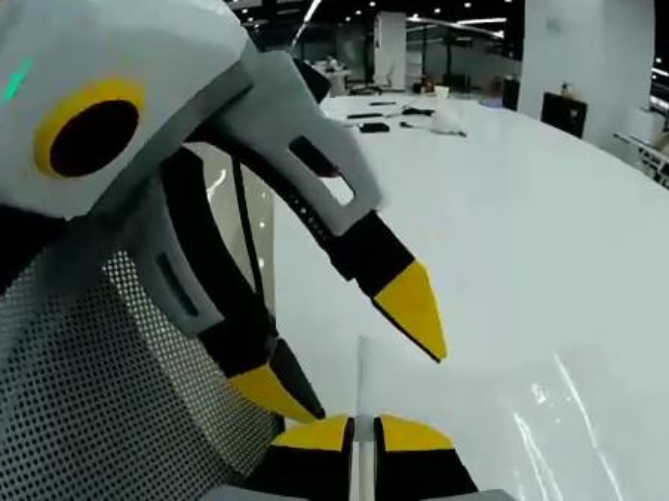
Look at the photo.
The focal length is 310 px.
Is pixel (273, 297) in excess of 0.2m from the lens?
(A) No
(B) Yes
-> B
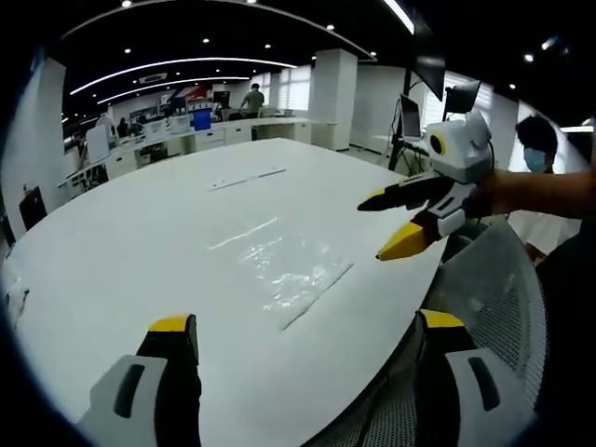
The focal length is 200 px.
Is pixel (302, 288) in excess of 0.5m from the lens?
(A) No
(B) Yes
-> A
